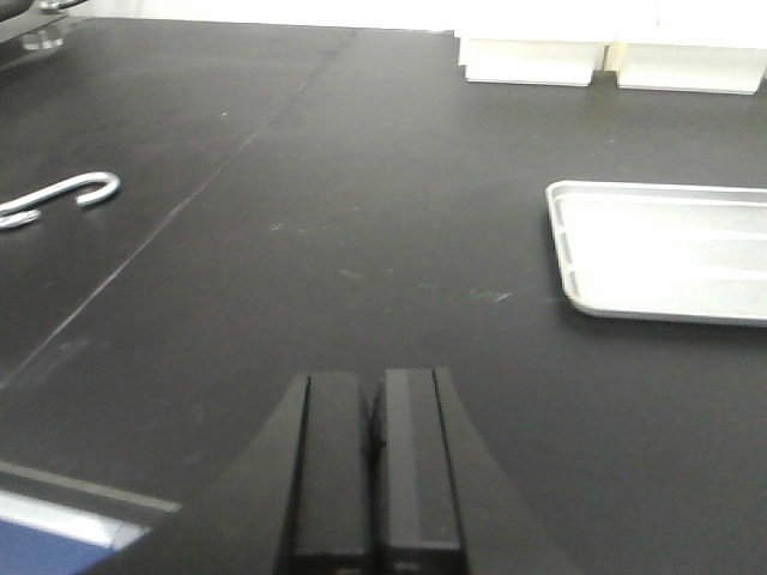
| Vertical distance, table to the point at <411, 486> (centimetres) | 14.4 |
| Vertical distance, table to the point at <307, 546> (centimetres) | 14.5 |
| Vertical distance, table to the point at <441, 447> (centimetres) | 14.2 |
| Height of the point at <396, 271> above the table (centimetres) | 0.0 |
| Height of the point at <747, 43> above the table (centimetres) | 6.2 |
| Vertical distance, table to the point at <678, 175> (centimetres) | 0.0 |
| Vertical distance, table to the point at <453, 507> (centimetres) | 14.6 |
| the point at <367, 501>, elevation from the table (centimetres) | 14.3 |
